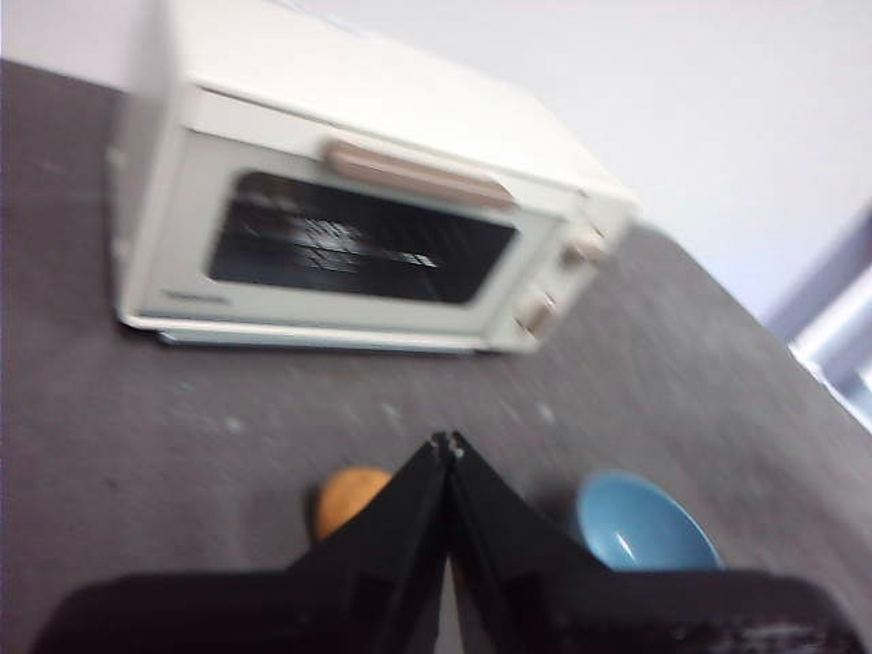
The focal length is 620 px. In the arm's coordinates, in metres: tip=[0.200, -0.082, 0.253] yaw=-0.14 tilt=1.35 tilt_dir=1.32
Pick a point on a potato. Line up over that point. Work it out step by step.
Potato: pixel (350, 497)
Going straight down, the gripper lands: below the image
Offset right in the image ≈ 0.028 m
Offset up in the image ≈ 0.153 m
Image right, in the arm's axes = (cos(yaw), sin(yaw)) = (cos(-0.14), sin(-0.14)) = (0.990, -0.140)
Image up, in the arm's axes = (-sin(yaw), cos(yaw)) = (0.140, 0.990)
Move = offset right × image right + offset up × image up = 0.028 × (0.990, -0.140) + 0.153 × (0.140, 0.990) = (0.049, 0.148) m
Goal = tip + move = (0.200, -0.082) + (0.049, 0.148) = (0.249, 0.066) m
Length of the move = √(0.049² + 0.148²) = 0.156 m
Lined up before moving (within 0.02 m)? 0.156 ≥ 0.02, so no
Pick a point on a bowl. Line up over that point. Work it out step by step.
Bowl: pixel (641, 521)
Going straight down, the gripper lands: below the image
Offset right in the image ≈ 0.266 m
Offset up in the image ≈ 0.228 m
Image right, in the arm's axes = (cos(yaw), sin(yaw)) = (cos(-0.14), sin(-0.14)) = (0.990, -0.140)
Image up, in the arm's axes = (-sin(yaw), cos(yaw)) = (0.140, 0.990)
Move = offset right × image right + offset up × image up = 0.266 × (0.990, -0.140) + 0.228 × (0.140, 0.990) = (0.295, 0.188) m
Goal = tip + move = (0.200, -0.082) + (0.295, 0.188) = (0.495, 0.106) m
Length of the move = √(0.295² + 0.188²) = 0.350 m
Lined up before moving (within 0.02 m)? 0.350 ≥ 0.02, so no
